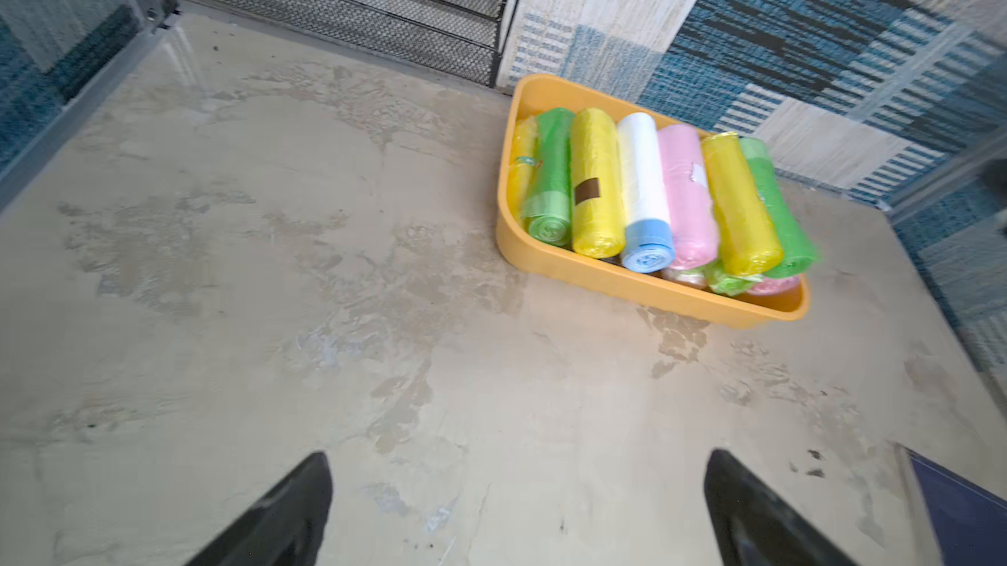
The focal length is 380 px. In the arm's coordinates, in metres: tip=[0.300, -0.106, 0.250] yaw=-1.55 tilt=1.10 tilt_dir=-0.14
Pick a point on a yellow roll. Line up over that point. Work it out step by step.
Yellow roll: pixel (595, 155)
Spot straight below the gripper: (421, 508)
Error right in the image ~ 0.108 m
Error up in the image ~ 0.255 m
Image right, in the arm's axes = (cos(yaw), sin(yaw)) = (cos(-1.55), sin(-1.55)) = (0.021, -1.000)
Image up, in the arm's axes = (-sin(yaw), cos(yaw)) = (1.000, 0.021)
Move = error right * image right + error up * image up = 0.108 * (0.021, -1.000) + 0.255 * (1.000, 0.021) = (0.257, -0.103) m
Goal = tip + move = (0.300, -0.106) + (0.257, -0.103) = (0.557, -0.209) m
Length of the move = sqrt(0.257**2 + (-0.103)**2) = 0.277 m
Already lined up (within 0.02 m)? 0.277 >= 0.02, so no
